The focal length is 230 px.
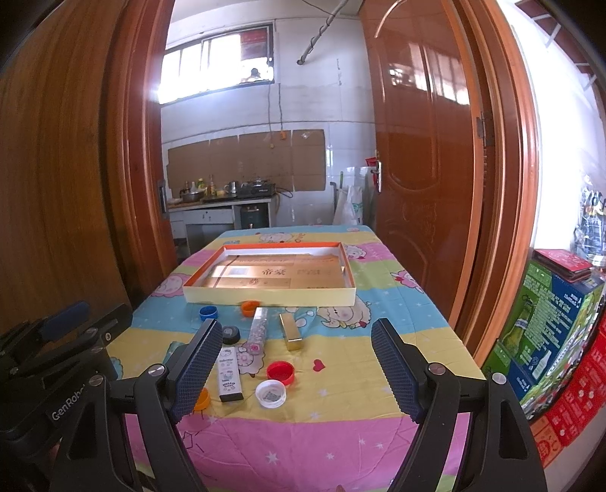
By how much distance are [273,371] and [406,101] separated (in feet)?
3.454

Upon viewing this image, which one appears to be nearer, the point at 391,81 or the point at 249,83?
the point at 391,81

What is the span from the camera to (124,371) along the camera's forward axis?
22.0 centimetres

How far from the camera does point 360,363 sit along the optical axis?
0.253m

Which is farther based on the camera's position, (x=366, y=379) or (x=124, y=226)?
(x=124, y=226)

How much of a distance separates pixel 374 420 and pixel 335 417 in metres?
0.038

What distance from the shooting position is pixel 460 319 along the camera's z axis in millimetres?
632

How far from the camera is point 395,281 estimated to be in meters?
0.437

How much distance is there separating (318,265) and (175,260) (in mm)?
370

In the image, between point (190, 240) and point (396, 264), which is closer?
point (396, 264)

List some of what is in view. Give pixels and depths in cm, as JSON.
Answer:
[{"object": "kitchen counter", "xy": [227, 202], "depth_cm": 190.9}, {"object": "white printed box", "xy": [230, 375], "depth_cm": 23.0}, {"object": "white cap", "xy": [270, 393], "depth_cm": 21.3}, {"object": "red cap", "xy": [280, 371], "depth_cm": 24.2}, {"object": "gold box", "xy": [290, 332], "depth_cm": 29.3}, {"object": "shallow orange-rimmed box", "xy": [272, 298], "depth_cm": 37.3}]

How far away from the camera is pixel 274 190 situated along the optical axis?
207.9cm

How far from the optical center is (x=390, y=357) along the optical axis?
8.6cm

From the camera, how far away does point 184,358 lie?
0.077 m

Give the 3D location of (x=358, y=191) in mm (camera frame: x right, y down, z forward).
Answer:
(458, -524, 1721)

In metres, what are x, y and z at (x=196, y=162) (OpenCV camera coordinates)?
(-1.146, -1.078, 2.278)

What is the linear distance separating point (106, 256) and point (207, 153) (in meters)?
2.342

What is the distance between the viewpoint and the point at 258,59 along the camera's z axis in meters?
1.894
